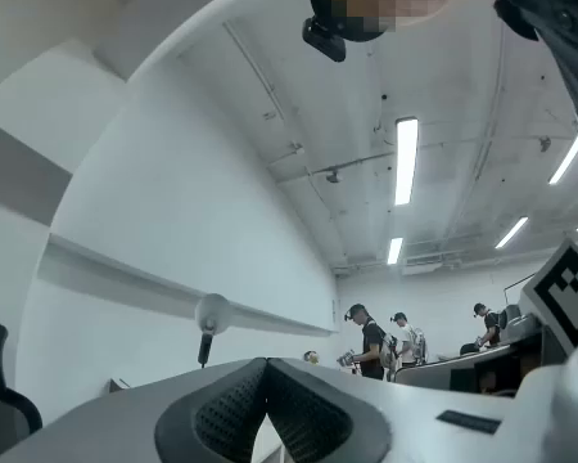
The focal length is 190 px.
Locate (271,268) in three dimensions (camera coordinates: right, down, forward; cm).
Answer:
(-15.7, 33.5, 174.8)

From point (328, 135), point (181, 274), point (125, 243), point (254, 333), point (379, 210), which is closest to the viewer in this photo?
point (125, 243)

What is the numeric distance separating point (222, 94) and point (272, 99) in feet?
1.426

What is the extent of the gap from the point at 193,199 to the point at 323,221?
234.0cm

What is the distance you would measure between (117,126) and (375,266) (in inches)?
197.49

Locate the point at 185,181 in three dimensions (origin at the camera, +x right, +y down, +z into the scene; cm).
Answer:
(-56.0, -28.9, 98.1)

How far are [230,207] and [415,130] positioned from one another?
1.841 meters

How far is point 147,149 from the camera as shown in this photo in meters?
0.770

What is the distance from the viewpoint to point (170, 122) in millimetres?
930

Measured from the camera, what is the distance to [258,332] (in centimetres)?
160.0

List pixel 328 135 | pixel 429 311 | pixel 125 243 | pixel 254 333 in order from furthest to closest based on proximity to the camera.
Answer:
1. pixel 429 311
2. pixel 328 135
3. pixel 254 333
4. pixel 125 243

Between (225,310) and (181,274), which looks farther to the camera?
(181,274)

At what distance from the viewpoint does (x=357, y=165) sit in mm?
2246

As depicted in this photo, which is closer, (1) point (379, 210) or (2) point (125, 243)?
(2) point (125, 243)

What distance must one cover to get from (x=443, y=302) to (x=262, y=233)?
187.46 inches

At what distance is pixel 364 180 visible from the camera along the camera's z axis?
8.307 ft

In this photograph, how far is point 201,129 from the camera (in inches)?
46.40

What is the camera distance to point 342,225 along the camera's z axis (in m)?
3.350

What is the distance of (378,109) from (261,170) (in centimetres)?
127.9

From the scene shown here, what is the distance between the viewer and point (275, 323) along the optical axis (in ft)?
6.301

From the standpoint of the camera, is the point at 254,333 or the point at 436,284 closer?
the point at 254,333

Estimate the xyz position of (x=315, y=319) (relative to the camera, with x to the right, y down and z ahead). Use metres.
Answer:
(0.423, 1.320, 2.746)

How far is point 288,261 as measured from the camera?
2.142 meters
